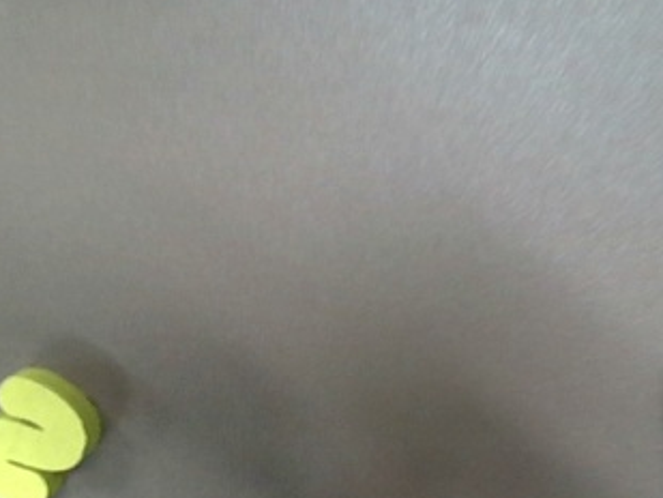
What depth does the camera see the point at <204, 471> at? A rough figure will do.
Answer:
around 16 centimeters
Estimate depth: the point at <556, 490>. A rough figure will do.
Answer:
around 15 centimeters
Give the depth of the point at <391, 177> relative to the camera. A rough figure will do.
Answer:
around 15 centimeters
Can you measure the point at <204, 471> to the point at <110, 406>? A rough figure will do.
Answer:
around 2 centimeters
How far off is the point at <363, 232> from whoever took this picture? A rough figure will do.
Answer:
around 15 centimeters
